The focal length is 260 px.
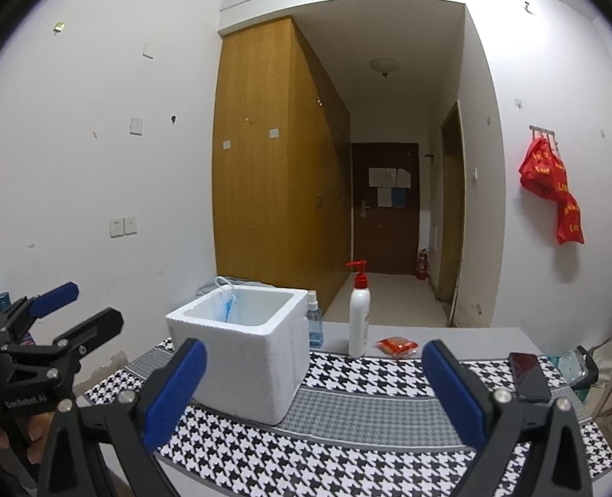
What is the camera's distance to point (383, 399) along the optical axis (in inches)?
14.11

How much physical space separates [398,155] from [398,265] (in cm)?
170.9

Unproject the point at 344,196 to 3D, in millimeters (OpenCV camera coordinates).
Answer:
(521, -705, 3430)

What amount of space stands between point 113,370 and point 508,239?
2.172 metres

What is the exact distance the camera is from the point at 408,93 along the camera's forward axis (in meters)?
2.752

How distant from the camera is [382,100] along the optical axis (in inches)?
123.20

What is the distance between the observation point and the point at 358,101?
324.5 centimetres

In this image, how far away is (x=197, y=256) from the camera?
1.625 m

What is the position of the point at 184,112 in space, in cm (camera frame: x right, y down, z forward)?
(-77.4, -87.8, 136.1)

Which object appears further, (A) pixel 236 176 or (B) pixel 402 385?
(A) pixel 236 176

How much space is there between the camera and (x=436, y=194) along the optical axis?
302.9cm

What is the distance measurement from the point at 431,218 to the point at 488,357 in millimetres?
3404

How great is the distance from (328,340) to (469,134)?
1.918m

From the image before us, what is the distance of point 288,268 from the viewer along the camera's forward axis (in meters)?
1.648

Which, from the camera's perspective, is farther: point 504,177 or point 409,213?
point 409,213

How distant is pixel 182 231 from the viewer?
4.817 feet

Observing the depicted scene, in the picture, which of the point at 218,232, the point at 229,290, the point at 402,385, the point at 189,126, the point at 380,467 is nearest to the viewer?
the point at 380,467

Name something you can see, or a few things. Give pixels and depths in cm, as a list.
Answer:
- tiled corridor floor [391, 293]: 303.8 cm
